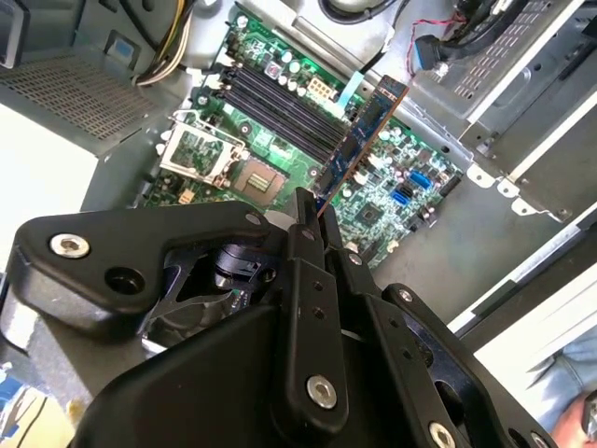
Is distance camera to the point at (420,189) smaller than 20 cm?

no

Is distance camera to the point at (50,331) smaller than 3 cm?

no

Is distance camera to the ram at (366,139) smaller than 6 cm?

no

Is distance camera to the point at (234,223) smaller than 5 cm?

no

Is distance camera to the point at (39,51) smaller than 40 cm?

yes

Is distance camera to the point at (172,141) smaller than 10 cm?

no

